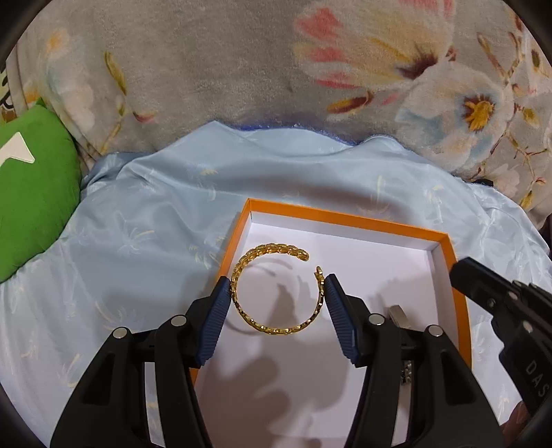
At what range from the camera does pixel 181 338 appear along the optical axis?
67 mm

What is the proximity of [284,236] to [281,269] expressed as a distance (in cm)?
3.1

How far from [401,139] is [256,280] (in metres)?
0.257

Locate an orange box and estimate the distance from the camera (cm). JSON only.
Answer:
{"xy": [352, 226], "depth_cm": 18.0}

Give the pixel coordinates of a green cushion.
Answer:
(35, 193)

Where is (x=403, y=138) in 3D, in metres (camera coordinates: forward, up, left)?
(0.234, 0.117, -0.173)

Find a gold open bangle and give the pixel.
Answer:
(276,293)

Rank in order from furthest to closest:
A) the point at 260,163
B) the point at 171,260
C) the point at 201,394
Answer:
the point at 260,163, the point at 171,260, the point at 201,394

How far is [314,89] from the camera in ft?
0.645

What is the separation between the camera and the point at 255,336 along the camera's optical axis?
0.452 ft

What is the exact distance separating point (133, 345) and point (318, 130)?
0.875ft

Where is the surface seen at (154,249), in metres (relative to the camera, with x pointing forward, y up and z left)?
(0.178, -0.025, 0.116)

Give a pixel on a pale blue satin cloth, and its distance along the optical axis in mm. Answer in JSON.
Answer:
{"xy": [155, 214], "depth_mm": 195}

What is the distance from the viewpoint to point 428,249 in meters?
0.179

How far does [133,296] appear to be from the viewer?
0.145 m

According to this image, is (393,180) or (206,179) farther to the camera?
(206,179)

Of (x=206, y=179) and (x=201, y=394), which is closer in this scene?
(x=201, y=394)

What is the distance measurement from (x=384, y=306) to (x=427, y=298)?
53 mm

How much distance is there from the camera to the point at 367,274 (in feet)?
0.567

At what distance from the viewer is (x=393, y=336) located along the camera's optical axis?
62 mm

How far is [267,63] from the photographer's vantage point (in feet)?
0.573
